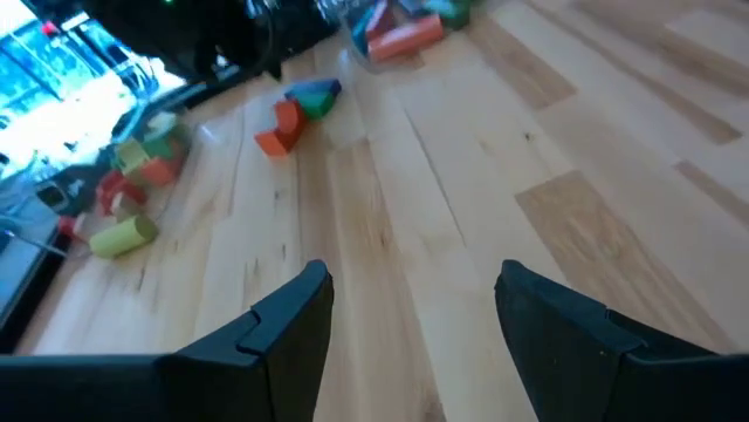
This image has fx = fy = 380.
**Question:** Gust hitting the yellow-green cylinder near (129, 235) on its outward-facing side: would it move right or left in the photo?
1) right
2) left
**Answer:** 1

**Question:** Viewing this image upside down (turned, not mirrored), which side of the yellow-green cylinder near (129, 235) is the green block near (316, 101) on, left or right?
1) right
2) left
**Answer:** 2

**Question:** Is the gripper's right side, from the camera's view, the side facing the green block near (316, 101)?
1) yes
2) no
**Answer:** 2

